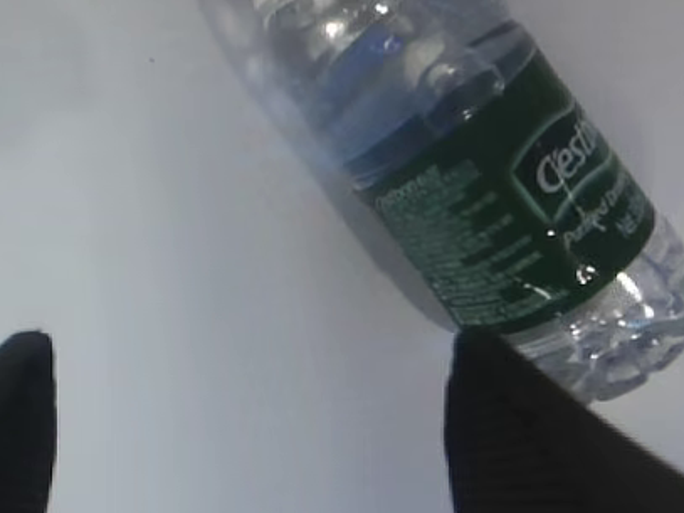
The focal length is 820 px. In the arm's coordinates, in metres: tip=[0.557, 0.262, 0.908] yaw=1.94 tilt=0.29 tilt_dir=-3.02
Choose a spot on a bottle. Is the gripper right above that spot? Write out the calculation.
Bottle: pixel (400, 56)
Going straight down, the gripper lands at: (213, 234)
Error right in the image ≈ 0.044 m
Error up in the image ≈ 0.052 m
Image right, in the arm's axes = (cos(yaw), sin(yaw)) = (cos(1.94), sin(1.94)) = (-0.361, 0.933)
Image up, in the arm's axes = (-sin(yaw), cos(yaw)) = (-0.933, -0.361)
Move = error right × image right + error up × image up = 0.044 × (-0.361, 0.933) + 0.052 × (-0.933, -0.361) = (-0.064, 0.022) m
New position = tip + move = (0.557, 0.262) + (-0.064, 0.022) = (0.493, 0.284) m
Length of the move = √((-0.064)² + 0.022²) = 0.068 m
Lined up (within 0.02 m)? 0.068 ≥ 0.02, so no
